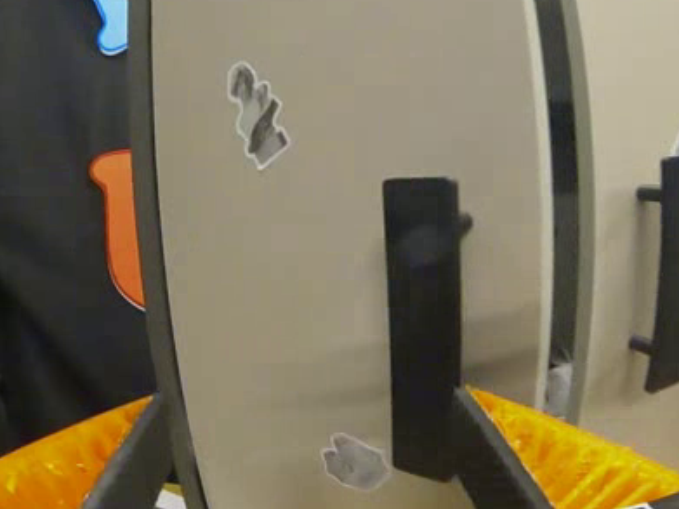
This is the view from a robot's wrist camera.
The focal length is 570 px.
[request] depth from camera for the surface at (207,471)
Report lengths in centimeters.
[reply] 39.1 centimeters
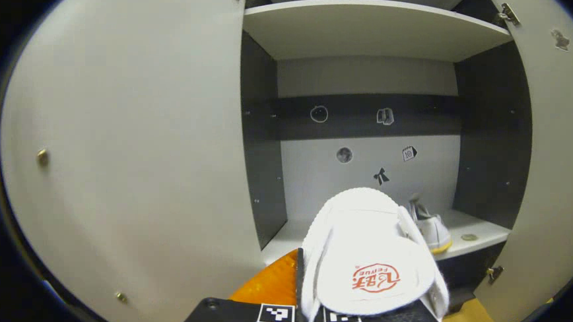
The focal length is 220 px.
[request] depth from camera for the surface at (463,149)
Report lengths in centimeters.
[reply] 39.9 centimeters
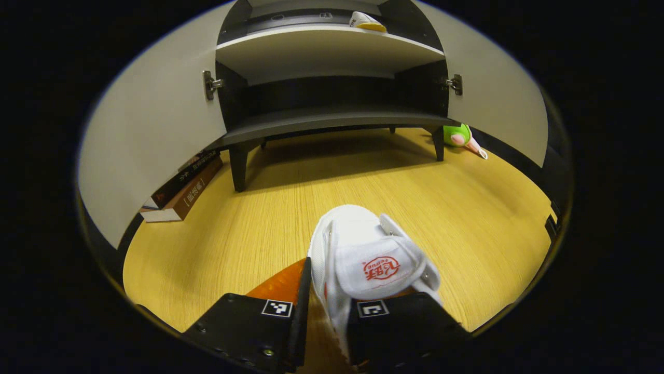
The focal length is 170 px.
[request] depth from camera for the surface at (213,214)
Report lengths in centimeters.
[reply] 24.2 centimeters
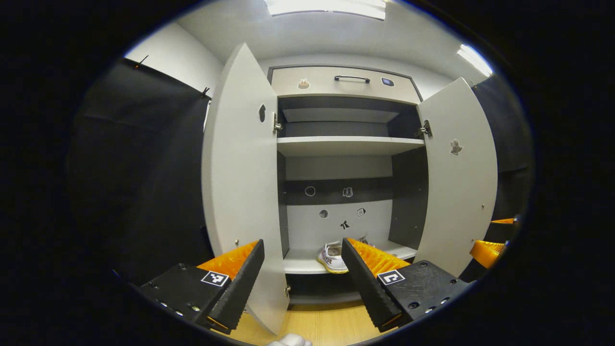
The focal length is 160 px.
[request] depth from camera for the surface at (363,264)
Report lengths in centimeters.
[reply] 9.0 centimeters
